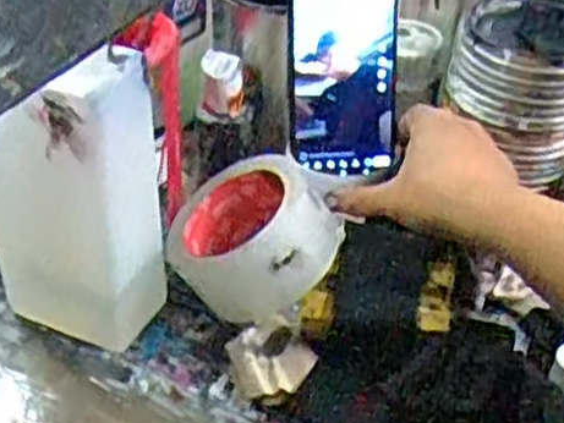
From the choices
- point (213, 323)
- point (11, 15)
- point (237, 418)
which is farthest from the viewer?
point (213, 323)

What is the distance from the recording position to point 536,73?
605 mm

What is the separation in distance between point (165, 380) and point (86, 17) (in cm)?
38.5

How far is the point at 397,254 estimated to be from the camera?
22.67 inches

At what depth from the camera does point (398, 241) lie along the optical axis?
58.5 cm

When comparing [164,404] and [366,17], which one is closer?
[164,404]

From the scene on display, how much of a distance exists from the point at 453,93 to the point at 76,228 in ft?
0.961

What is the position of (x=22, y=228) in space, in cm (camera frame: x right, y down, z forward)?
(-16.1, 1.0, 54.7)

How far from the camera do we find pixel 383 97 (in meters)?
0.647

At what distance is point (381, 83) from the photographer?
2.109 feet

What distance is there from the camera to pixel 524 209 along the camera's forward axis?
0.515 m

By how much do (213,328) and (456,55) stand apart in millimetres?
257

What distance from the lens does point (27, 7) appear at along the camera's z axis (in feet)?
0.644

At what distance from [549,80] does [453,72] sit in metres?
0.070

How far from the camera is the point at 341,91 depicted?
0.638 meters

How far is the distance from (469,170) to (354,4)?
14.5 centimetres

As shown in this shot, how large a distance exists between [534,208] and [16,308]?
1.110ft

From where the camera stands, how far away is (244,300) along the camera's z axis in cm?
56.3

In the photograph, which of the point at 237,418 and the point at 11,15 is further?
the point at 237,418

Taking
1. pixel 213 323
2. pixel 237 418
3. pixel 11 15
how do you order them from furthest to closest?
1. pixel 213 323
2. pixel 237 418
3. pixel 11 15

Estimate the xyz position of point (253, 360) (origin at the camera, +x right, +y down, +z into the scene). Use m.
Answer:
(-0.017, 0.092, 0.548)

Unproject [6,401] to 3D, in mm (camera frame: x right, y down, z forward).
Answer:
(-171, 118, 546)
